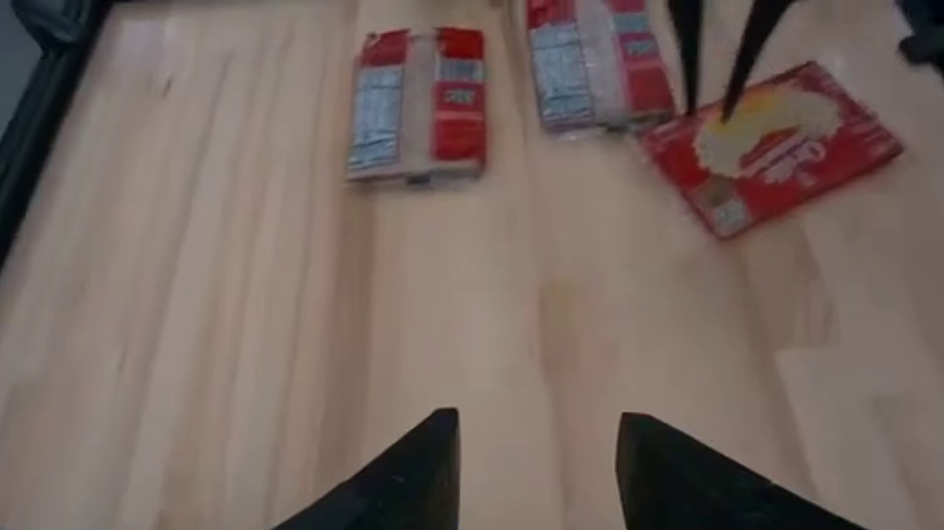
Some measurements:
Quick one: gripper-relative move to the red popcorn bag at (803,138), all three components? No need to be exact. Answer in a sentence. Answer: That's 8 inches right, 2 inches up and 14 inches forward.
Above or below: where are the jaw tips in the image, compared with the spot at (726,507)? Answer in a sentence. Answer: In the image, the jaw tips are above the spot at (726,507).
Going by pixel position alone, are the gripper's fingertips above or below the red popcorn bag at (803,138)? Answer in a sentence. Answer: The gripper's fingertips appear below the red popcorn bag at (803,138) in the image.
